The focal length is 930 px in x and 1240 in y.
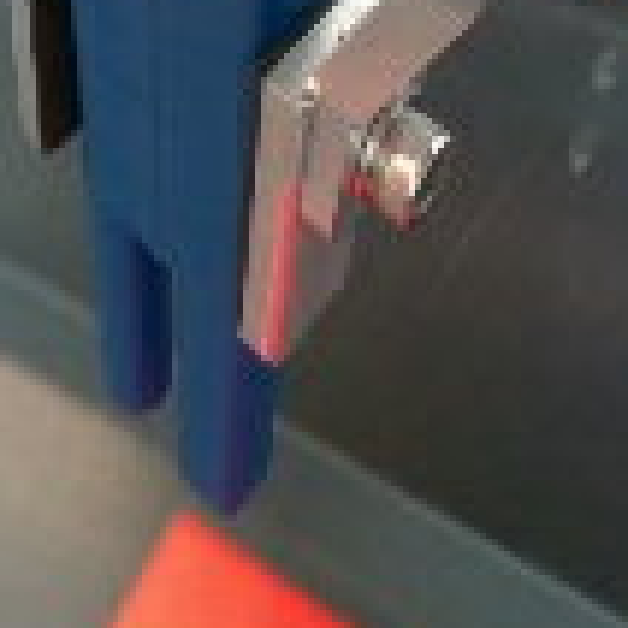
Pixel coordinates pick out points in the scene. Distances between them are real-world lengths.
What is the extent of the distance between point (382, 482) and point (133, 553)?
9.7 centimetres

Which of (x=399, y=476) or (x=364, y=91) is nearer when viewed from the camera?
(x=364, y=91)

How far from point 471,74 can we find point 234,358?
0.172 m

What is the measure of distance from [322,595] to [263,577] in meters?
0.060

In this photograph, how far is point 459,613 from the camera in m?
0.340

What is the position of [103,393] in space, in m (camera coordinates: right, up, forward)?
(-0.087, -0.025, 0.375)

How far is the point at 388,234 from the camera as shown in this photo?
0.328m

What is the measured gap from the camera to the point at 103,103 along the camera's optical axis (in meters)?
0.137

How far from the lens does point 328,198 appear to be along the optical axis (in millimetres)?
113

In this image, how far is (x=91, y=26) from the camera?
13.0 cm

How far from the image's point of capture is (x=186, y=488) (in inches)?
13.98

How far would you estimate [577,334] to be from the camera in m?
0.315

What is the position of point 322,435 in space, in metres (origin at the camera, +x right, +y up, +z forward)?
(0.003, -0.036, 0.369)

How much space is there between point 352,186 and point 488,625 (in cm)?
25.0

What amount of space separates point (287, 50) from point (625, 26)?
0.192m

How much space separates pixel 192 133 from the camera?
0.126m

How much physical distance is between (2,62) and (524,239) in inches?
7.94

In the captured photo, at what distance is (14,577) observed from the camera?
0.329m

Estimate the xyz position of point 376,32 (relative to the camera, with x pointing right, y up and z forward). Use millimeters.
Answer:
(6, 23, 107)
